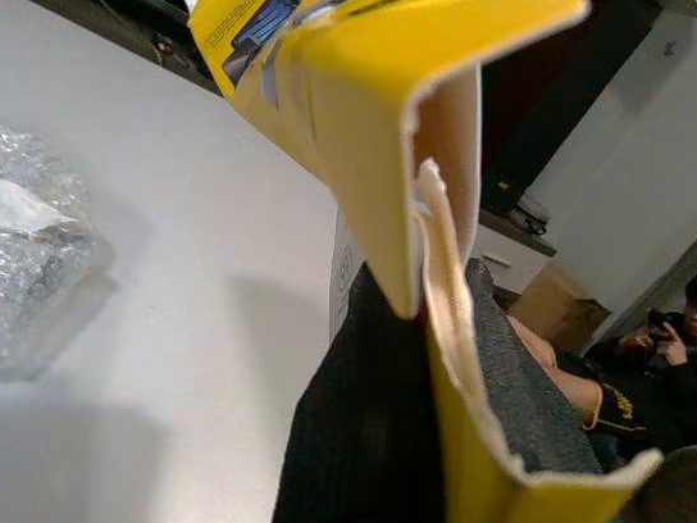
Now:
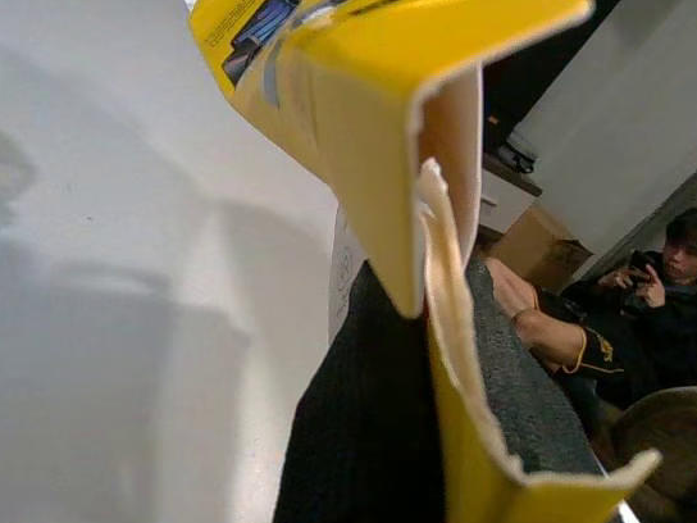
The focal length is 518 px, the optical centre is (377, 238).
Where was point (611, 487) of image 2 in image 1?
on the gripper
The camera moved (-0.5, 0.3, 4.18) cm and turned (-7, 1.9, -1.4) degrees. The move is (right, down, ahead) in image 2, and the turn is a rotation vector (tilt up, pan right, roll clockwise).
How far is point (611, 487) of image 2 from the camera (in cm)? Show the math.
In image 1: it moves with the camera, so can't triangulate
Estimated depth ≈ 5.3 cm
